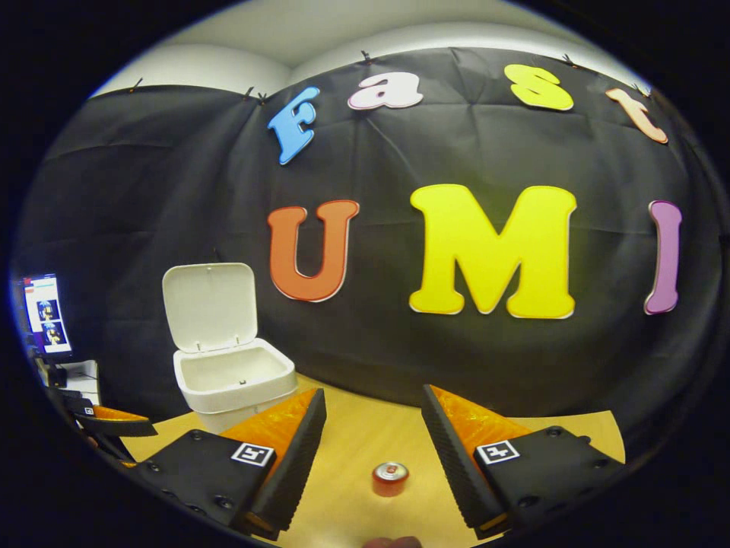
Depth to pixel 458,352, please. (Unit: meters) 0.490
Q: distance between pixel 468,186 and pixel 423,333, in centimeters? 38.5
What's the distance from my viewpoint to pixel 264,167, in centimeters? 77.6
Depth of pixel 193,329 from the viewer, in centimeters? 39.9
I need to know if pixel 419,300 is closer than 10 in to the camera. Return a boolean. False
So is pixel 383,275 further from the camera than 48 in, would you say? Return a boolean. False
